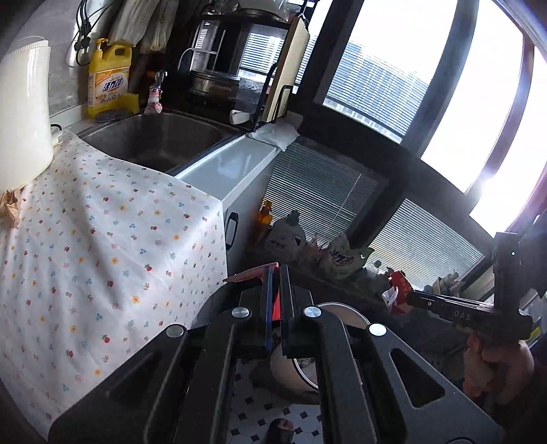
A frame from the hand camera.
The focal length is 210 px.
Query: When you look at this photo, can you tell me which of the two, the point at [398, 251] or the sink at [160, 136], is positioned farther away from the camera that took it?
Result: the point at [398, 251]
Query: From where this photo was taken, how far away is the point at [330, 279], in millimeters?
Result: approx. 932mm
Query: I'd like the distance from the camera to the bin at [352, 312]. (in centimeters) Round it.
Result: approx. 49cm
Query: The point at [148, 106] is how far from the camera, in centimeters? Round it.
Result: approx. 40cm
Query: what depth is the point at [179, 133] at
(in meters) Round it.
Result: approx. 0.54m
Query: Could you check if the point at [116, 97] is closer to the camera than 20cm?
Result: no
